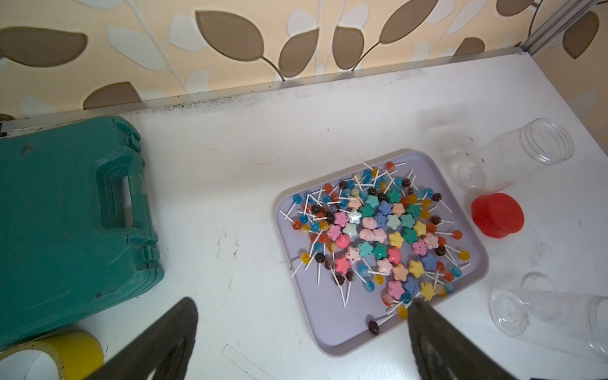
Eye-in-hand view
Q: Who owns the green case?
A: The photo can't show who owns it.
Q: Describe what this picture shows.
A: Seen from above, a pale purple tray of colourful star-shaped pieces and small ball-topped sticks sits on a white table with clear jars, a red lid, a green case and a yellow roll, with dark gripper fingers at the bottom edge.
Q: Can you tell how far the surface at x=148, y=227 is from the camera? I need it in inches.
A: 11.4 inches
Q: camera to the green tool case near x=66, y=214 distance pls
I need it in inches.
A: 10.3 inches
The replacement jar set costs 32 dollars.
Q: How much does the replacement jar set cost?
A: 32 dollars
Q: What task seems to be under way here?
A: It looks like small colourful items are being sorted or picked up, perhaps to go into containers.
